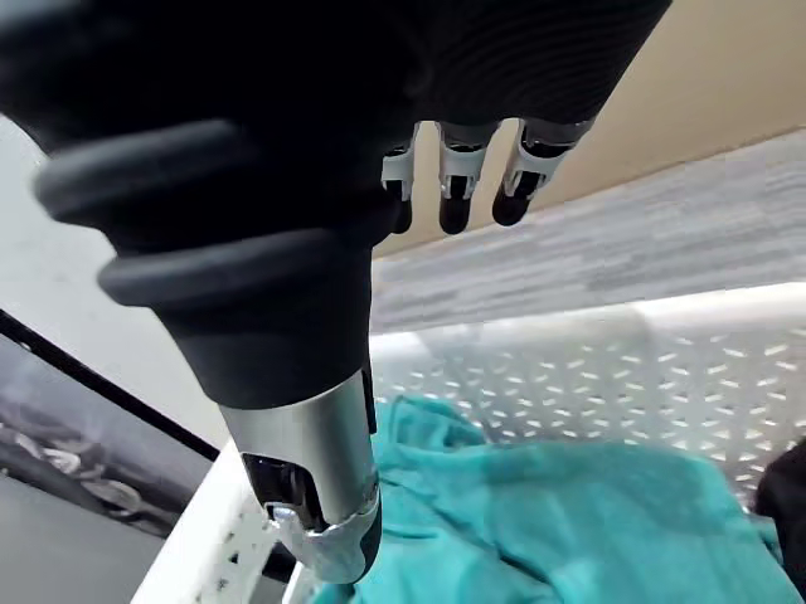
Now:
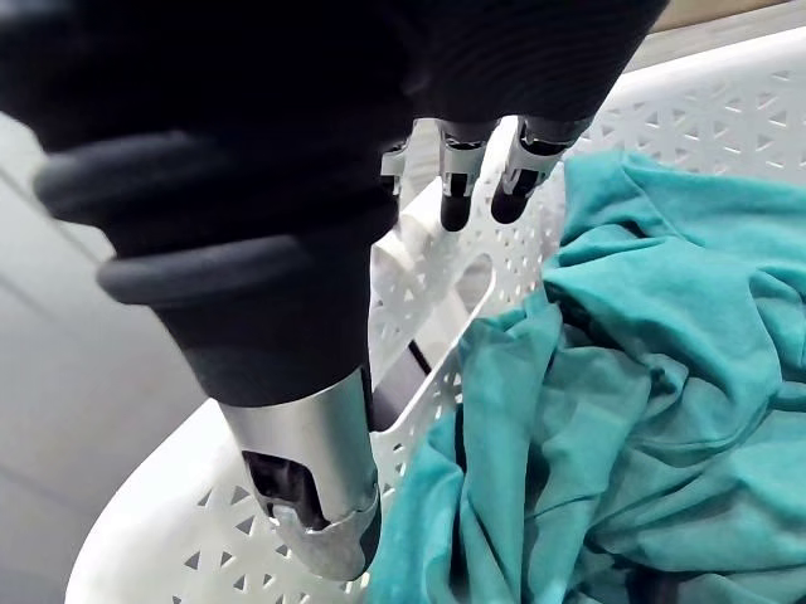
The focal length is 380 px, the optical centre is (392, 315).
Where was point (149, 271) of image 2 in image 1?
on the gripper
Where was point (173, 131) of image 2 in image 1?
on the gripper
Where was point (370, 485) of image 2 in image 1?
on the gripper
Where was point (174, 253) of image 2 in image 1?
on the gripper
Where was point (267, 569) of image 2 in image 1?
out of view
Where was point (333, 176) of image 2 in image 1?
on the gripper
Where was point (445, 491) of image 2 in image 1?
out of view
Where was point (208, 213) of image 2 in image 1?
on the gripper
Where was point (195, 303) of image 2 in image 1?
on the gripper
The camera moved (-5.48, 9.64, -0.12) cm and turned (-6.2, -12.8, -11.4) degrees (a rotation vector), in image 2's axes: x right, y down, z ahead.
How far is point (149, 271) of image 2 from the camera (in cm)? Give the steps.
In image 1: it moves with the camera, so can't triangulate
Estimated depth ≈ 4.5 cm
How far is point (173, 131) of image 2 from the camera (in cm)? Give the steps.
In image 1: it moves with the camera, so can't triangulate
Estimated depth ≈ 4.0 cm
